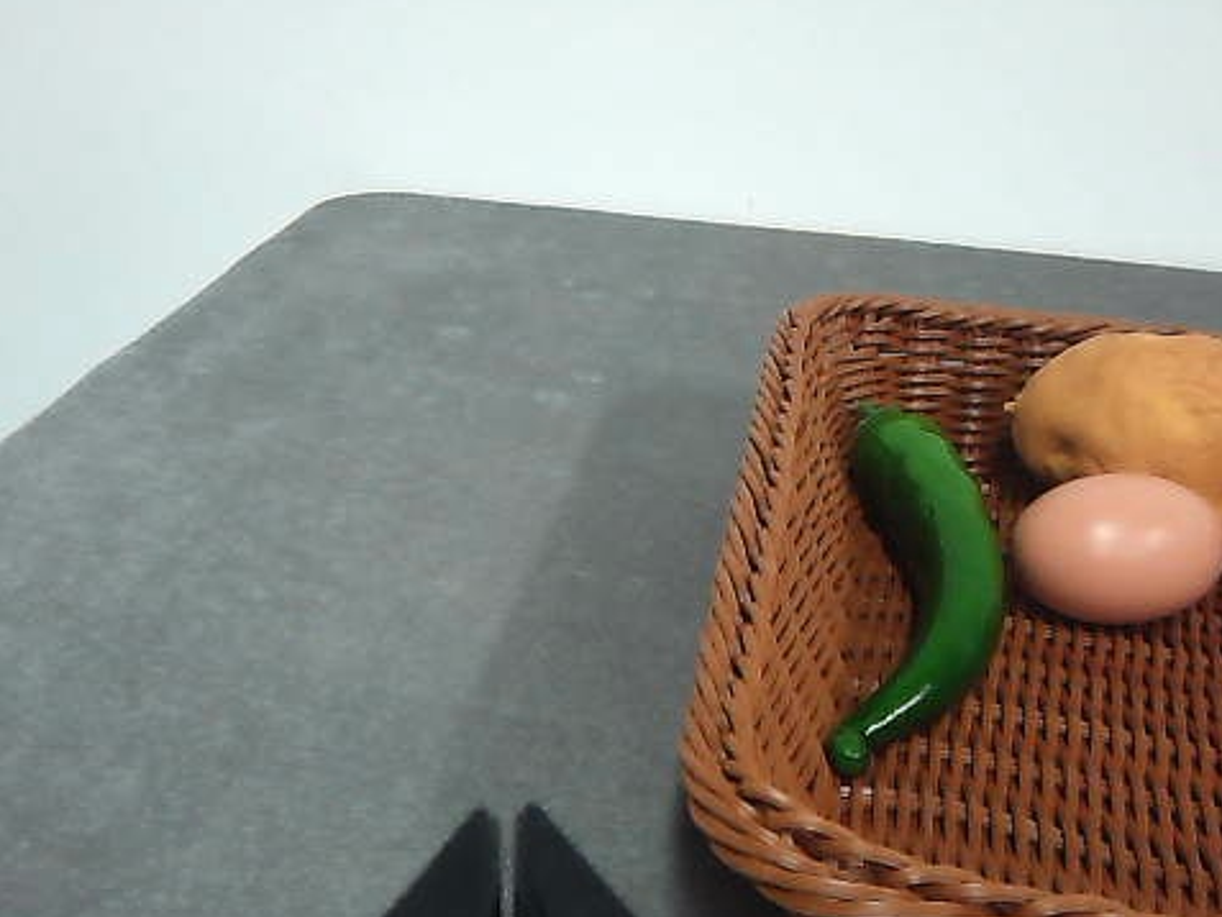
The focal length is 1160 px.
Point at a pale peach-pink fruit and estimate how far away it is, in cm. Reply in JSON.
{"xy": [1118, 549], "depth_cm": 32.4}
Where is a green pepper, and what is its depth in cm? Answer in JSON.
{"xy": [931, 575], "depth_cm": 32.9}
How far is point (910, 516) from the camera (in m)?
0.353
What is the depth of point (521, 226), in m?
0.708
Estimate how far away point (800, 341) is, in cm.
39.3
